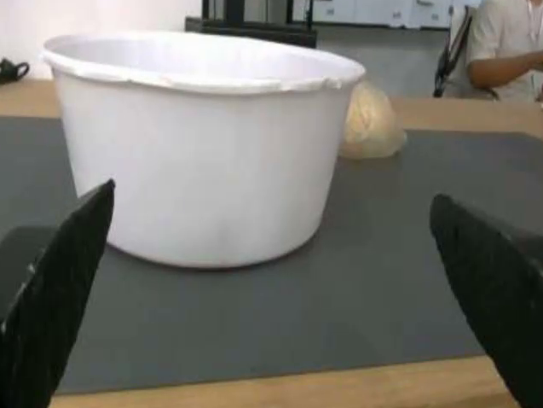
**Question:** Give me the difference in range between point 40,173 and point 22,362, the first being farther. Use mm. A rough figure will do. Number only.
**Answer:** 265

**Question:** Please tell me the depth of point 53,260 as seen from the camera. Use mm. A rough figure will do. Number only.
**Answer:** 87

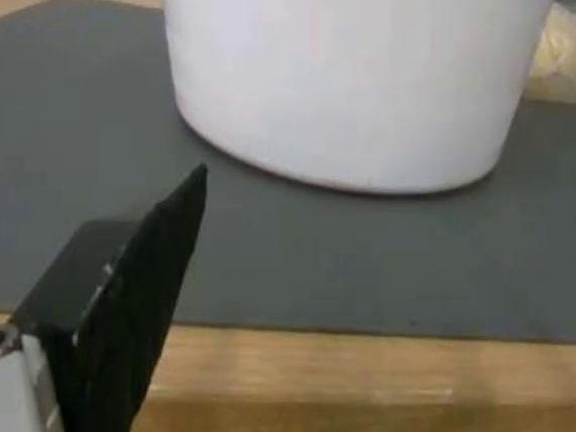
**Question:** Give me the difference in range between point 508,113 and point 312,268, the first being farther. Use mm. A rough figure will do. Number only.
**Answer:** 55

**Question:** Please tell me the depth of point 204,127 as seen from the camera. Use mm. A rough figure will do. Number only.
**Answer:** 232

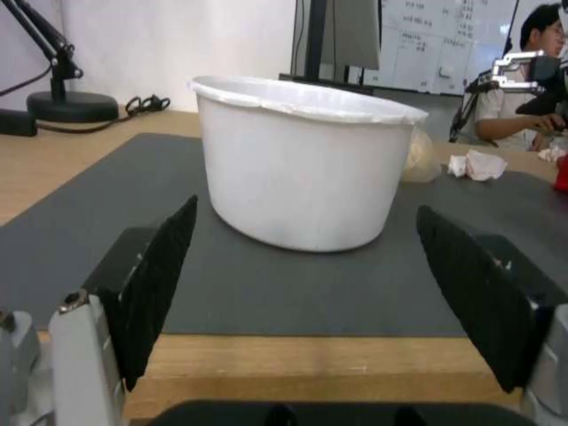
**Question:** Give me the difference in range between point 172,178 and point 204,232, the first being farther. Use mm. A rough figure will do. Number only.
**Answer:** 84

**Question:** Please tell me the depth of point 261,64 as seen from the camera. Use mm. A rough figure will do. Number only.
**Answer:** 731

